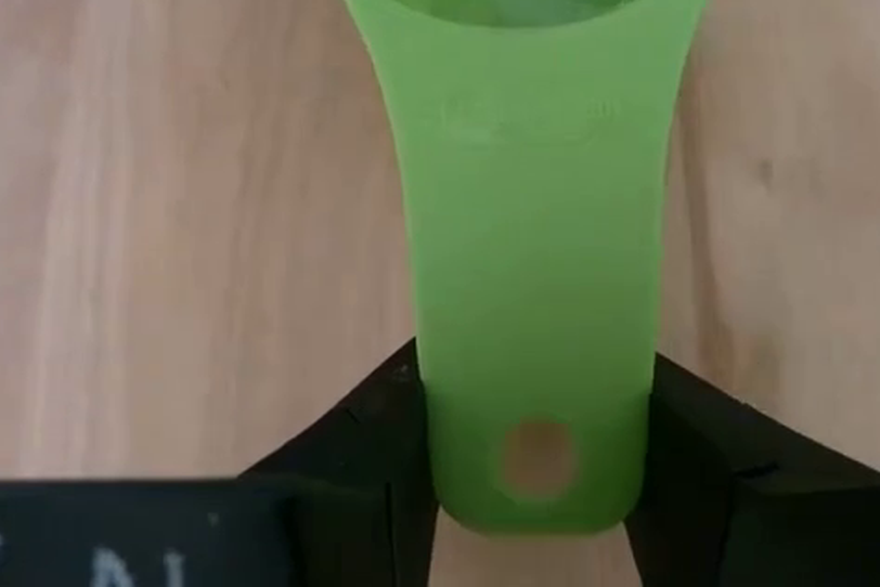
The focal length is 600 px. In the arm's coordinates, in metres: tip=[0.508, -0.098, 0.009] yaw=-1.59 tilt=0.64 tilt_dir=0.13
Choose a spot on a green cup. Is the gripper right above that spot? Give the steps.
Green cup: pixel (548, 129)
Spot straight below the gripper: (520, 363)
Offset right in the picture ≈ 0.005 m
Offset up in the picture ≈ 0.023 m
Picture right, in the arm's axes = (cos(yaw), sin(yaw)) = (cos(-1.59), sin(-1.59)) = (-0.019, -1.000)
Picture up, in the arm's axes = (-sin(yaw), cos(yaw)) = (1.000, -0.019)
Move = offset right × picture right + offset up × picture up = 0.005 × (-0.019, -1.000) + 0.023 × (1.000, -0.019) = (0.023, -0.005) m
New position = tip + move = (0.508, -0.098) + (0.023, -0.005) = (0.531, -0.103) m
Distance to move = √(0.023² + (-0.005)²) = 0.024 m
Lined up (within 0.02 m)? 0.024 ≥ 0.02, so no
